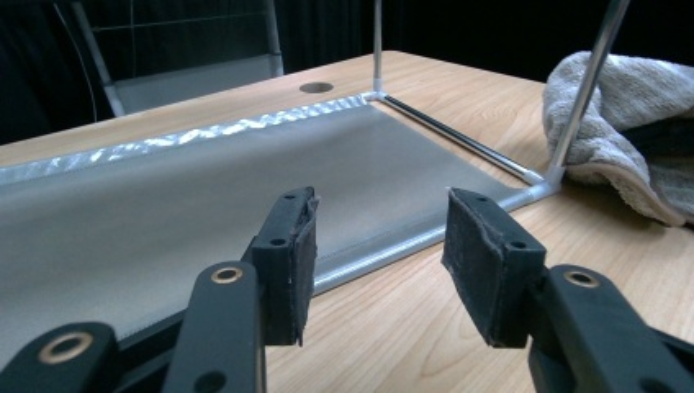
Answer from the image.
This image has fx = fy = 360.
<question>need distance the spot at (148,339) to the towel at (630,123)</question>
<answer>approximately 342 mm</answer>
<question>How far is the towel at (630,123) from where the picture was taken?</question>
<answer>approximately 274 mm</answer>
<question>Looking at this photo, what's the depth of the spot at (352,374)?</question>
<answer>approximately 169 mm</answer>
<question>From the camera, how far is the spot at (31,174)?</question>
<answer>approximately 327 mm</answer>
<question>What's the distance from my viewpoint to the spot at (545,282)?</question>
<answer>approximately 70 mm</answer>
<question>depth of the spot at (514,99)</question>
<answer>approximately 468 mm</answer>
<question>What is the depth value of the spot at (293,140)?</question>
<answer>approximately 379 mm</answer>
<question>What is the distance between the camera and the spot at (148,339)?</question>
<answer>approximately 63 mm</answer>
